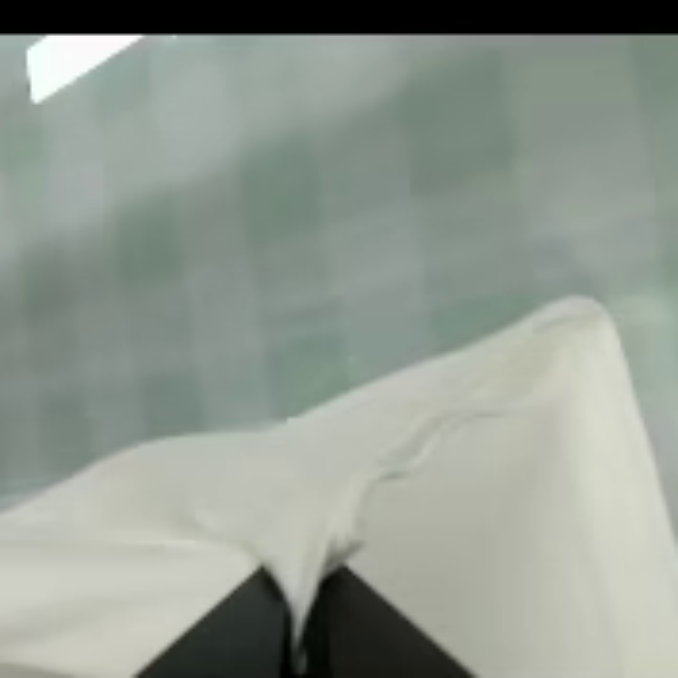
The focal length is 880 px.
- line length the point at (x=239, y=97) to the point at (x=277, y=346) (cm): 9.9
- measured depth of the point at (x=128, y=430) (cm): 40.3
- camera range gap the point at (x=239, y=97) over the point at (x=591, y=93) (cm): 8.1
- the point at (x=484, y=204) depth estimate (cm): 29.2
- farther item, the point at (x=339, y=637) vs the point at (x=622, y=193): point at (x=622, y=193)
- distance the point at (x=591, y=93) to the point at (x=339, y=637) (cm): 19.0
